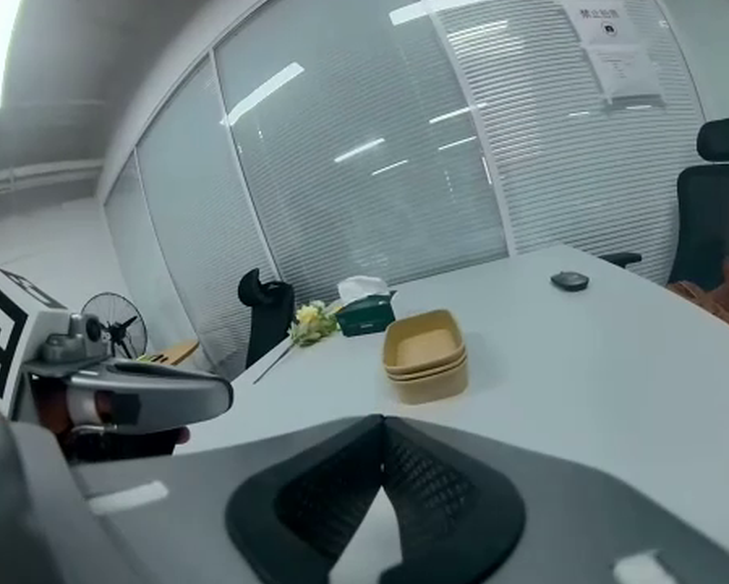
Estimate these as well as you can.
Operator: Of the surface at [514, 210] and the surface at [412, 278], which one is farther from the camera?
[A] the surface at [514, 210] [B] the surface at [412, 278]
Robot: [B]
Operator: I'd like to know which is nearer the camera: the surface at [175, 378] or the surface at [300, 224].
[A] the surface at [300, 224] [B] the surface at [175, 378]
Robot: [B]
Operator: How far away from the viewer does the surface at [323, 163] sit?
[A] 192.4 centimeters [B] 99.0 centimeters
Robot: [B]
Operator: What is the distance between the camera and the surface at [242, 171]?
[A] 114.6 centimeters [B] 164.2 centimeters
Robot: [A]
